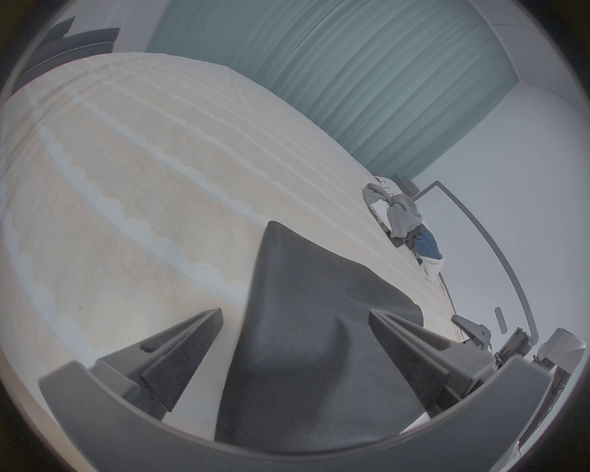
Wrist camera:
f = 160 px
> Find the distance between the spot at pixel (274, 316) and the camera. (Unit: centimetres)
approx. 10.1 cm
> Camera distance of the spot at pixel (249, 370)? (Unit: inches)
approx. 2.8 in
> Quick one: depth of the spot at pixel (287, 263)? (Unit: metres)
approx. 0.135 m
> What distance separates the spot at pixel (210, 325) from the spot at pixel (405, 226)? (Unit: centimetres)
approx. 49.4 cm
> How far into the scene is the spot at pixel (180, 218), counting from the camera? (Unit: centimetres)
approx. 10.5 cm
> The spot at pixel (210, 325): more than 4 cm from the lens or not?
yep
